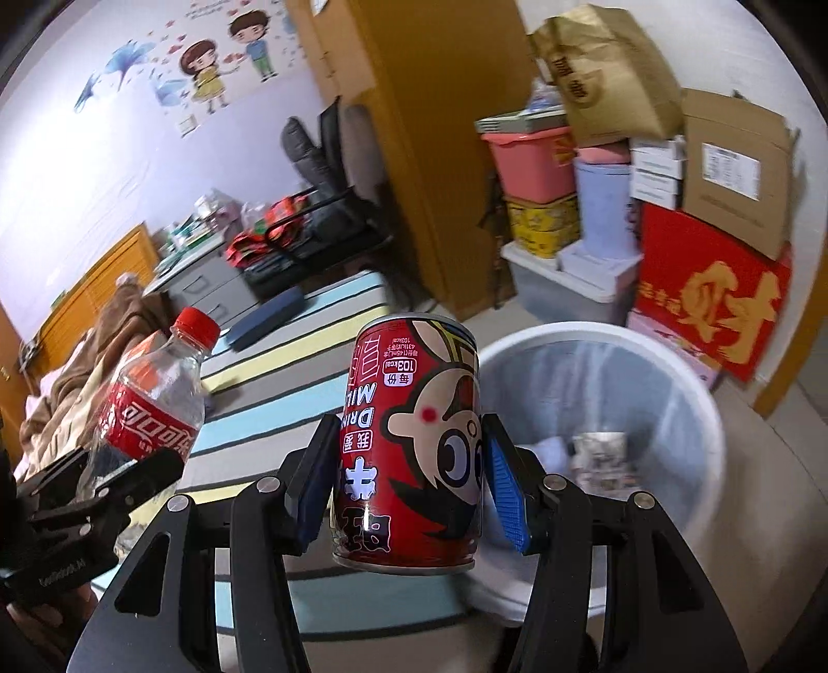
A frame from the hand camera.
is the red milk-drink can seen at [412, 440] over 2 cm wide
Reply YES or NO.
YES
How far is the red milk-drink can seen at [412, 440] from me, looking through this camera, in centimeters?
8 cm
